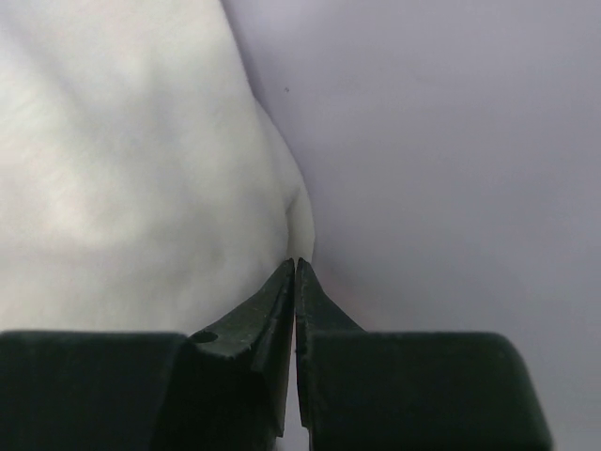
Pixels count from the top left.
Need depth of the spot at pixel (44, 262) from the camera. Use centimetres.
It's 10.9 cm away.
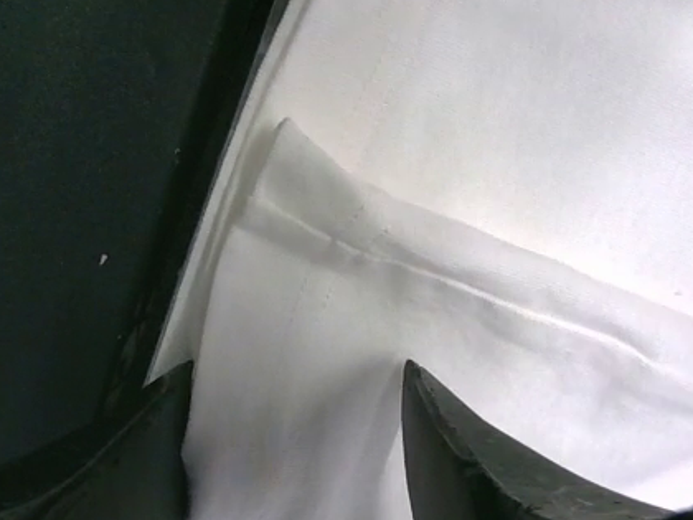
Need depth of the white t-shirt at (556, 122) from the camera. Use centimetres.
It's 14.3 cm away.
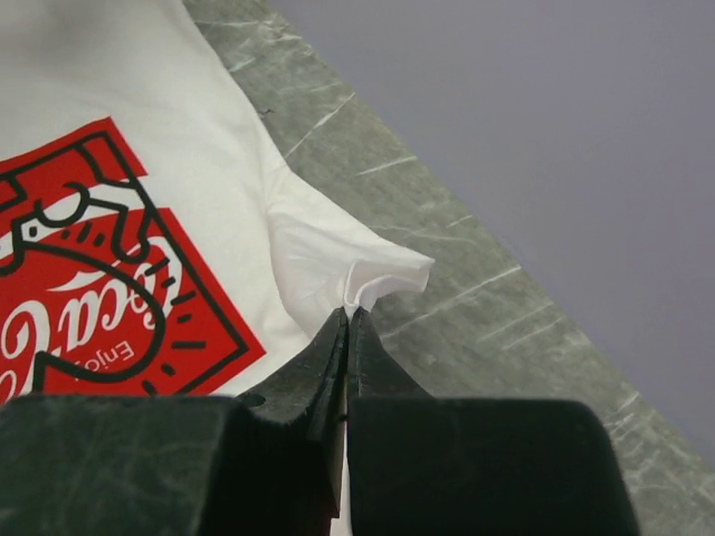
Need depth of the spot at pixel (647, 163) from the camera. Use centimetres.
It's 27.6 cm away.
